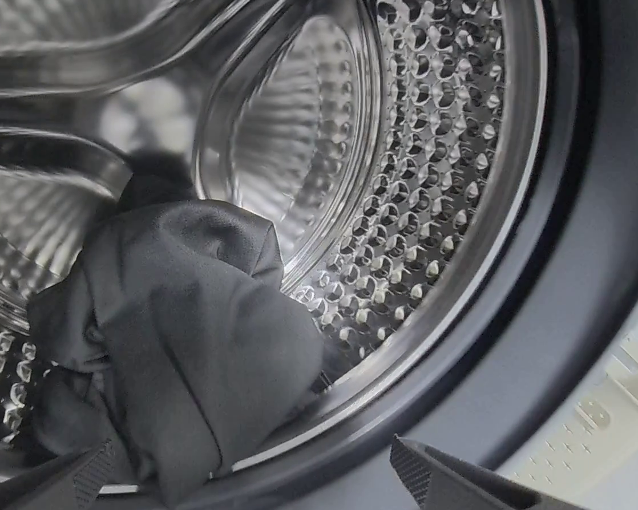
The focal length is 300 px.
Query: Could you work out the distance between pixel (508, 403) and pixel (173, 373), in mm? Roughly is fine. Don't use digits.
Result: one hundred sixty-five millimetres
Query: Depth reading at pixel (399, 230), in mm? Roughly is fine. Don't use digits.
Result: three hundred twenty-two millimetres
Query: Is pixel (508, 403) less than 60 millimetres away from where the picture was taken? Return a boolean.
Result: false
